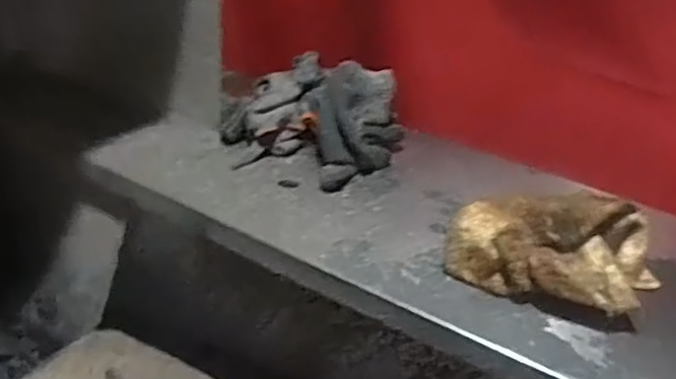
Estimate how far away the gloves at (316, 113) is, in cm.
79.7
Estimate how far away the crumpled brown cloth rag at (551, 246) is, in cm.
61.1
